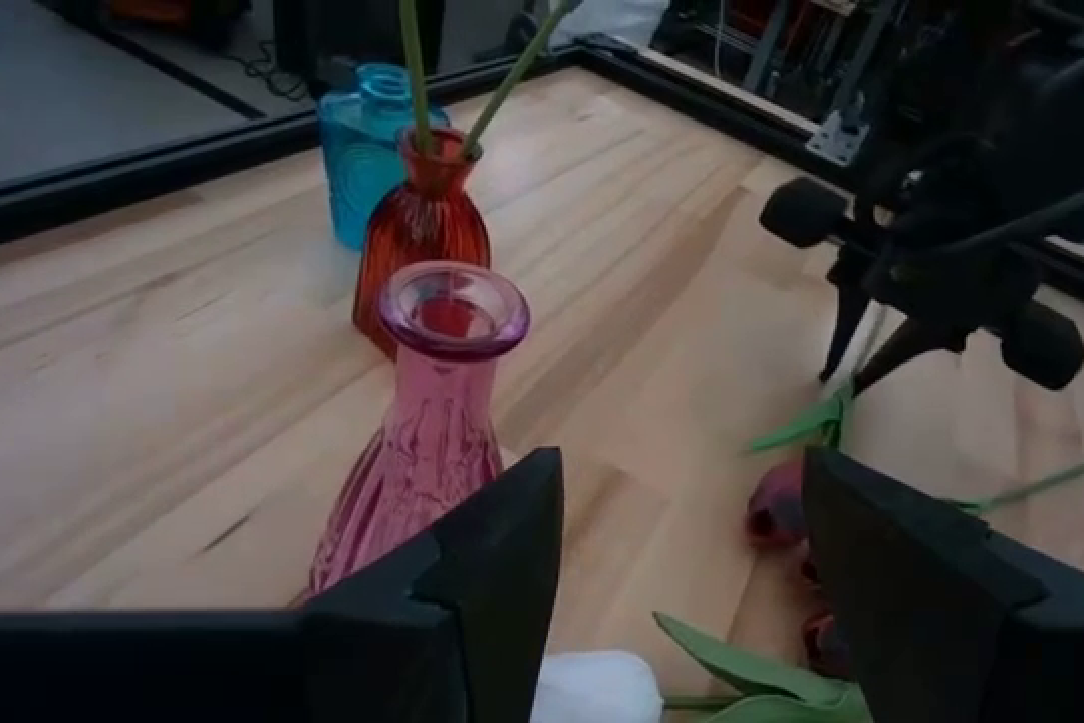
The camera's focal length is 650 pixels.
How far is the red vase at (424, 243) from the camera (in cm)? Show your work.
True span ≈ 5.7 cm
Edge pixels: (367, 232), (489, 256)
Span in the image = sqrt((489 - 367)^2 + (256 - 232)^2) = 124 px
Distance = focal length * true span / span in the image = 650 * 5.7 / 124 = 29.9 cm
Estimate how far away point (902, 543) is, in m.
0.07
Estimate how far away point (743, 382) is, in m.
0.40
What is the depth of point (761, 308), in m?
0.47
